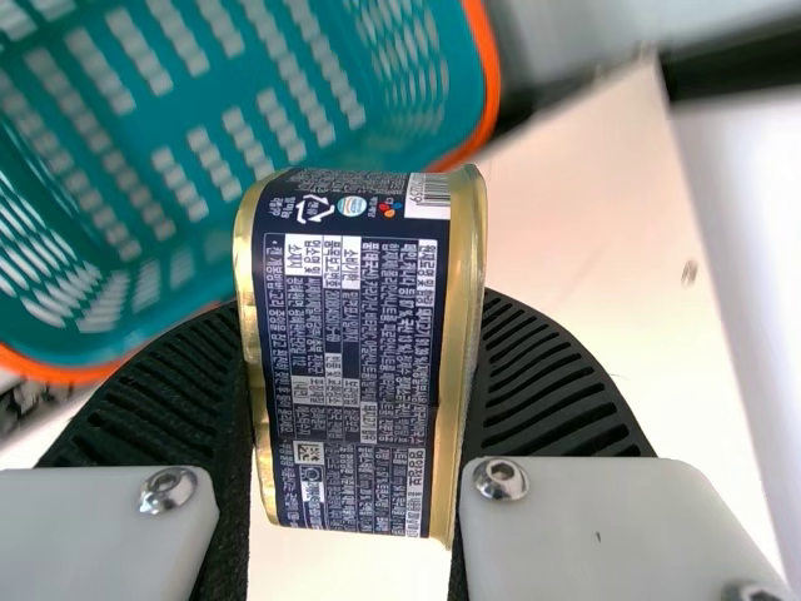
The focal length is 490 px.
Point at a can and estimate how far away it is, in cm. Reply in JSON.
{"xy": [359, 263], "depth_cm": 9.3}
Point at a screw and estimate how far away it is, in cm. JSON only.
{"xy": [498, 481], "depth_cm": 6.6}
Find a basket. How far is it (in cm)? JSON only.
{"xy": [148, 109], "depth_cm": 44.1}
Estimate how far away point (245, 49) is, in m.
0.456
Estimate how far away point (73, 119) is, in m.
0.425
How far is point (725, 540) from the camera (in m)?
0.059
